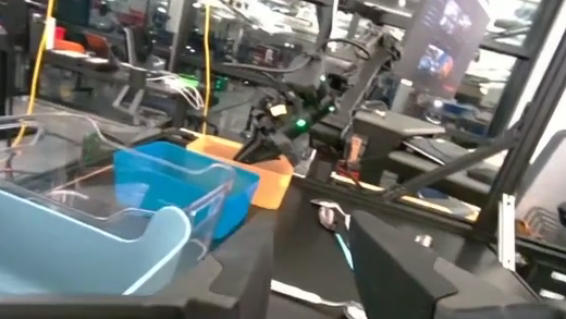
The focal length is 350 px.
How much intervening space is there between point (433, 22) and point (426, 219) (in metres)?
0.65

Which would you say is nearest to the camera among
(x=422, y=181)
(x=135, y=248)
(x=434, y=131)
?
(x=135, y=248)

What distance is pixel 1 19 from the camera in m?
2.01

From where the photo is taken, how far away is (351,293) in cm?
43.5

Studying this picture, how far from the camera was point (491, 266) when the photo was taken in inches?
24.76

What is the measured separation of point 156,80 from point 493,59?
313.7 cm

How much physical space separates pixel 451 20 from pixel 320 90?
2.660 feet

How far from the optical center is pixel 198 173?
0.45 m

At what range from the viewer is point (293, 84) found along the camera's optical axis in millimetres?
575

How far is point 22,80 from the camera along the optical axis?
266.4 cm

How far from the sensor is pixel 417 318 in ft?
0.21

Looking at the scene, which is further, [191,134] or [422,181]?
[191,134]

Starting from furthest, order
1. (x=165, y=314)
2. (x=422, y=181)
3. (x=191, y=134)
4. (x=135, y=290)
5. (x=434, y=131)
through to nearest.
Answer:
(x=434, y=131)
(x=191, y=134)
(x=422, y=181)
(x=135, y=290)
(x=165, y=314)

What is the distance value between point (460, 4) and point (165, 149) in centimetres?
106.4

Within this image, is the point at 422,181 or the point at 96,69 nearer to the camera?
the point at 422,181

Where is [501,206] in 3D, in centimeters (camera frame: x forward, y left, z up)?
(71.6, -44.3, -9.5)

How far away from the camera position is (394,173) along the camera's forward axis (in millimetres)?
1124

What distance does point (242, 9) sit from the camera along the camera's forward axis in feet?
11.68

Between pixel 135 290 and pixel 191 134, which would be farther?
pixel 191 134

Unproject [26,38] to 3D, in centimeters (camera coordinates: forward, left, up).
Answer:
(203.5, 150.9, 71.1)

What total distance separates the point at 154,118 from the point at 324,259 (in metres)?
3.03

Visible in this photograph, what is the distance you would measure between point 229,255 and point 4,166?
454mm

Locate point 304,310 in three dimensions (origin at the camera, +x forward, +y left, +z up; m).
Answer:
(0.380, -0.023, -0.164)
